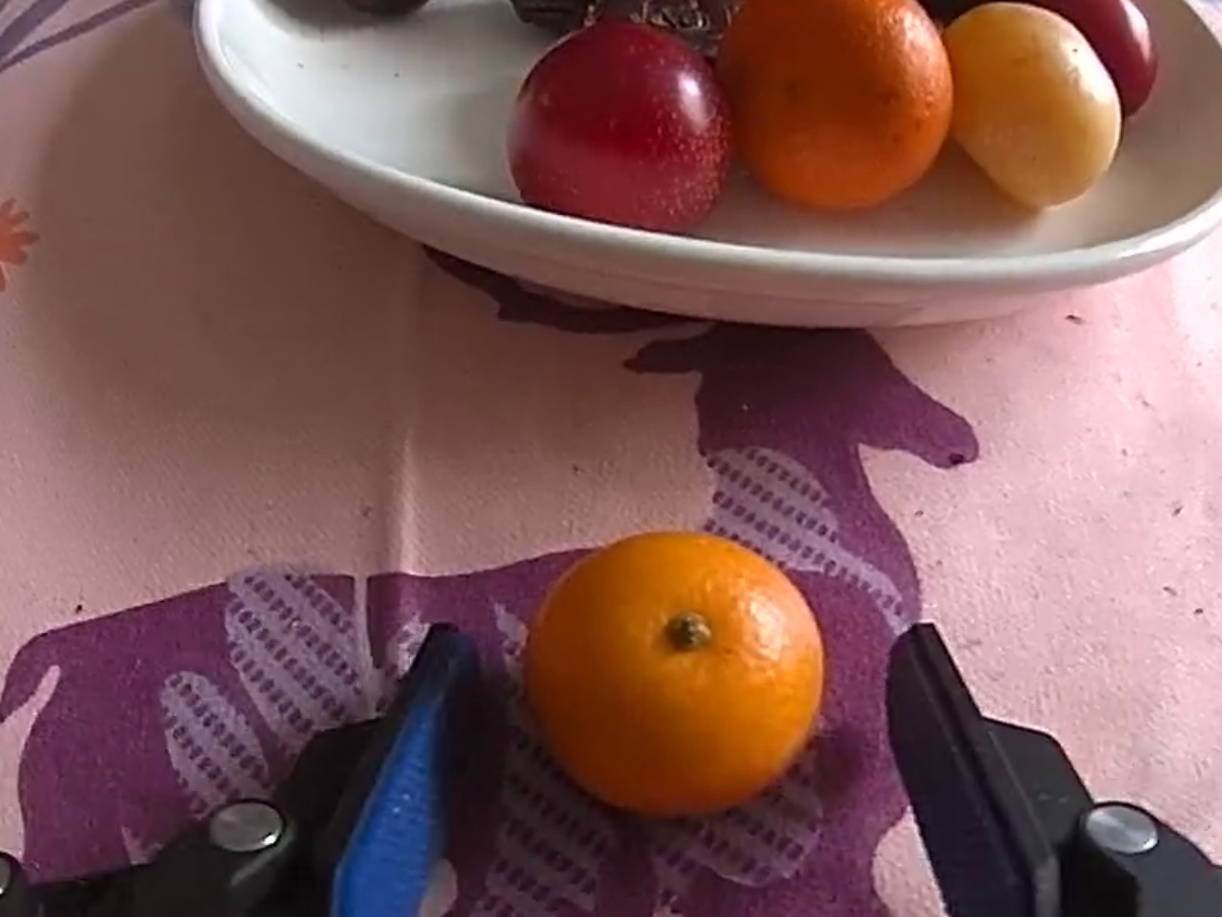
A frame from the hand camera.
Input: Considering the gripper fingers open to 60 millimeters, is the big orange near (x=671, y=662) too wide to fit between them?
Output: No.
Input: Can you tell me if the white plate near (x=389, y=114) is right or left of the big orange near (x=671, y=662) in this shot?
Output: left
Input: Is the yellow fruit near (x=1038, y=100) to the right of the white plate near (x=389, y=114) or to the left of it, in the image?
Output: right
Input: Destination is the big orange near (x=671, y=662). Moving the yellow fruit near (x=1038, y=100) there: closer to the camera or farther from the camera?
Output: closer
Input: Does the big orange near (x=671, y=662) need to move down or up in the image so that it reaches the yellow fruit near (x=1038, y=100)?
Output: up
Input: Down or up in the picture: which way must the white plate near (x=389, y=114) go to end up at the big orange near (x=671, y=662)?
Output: down
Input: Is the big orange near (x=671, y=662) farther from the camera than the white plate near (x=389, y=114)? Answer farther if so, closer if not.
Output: closer
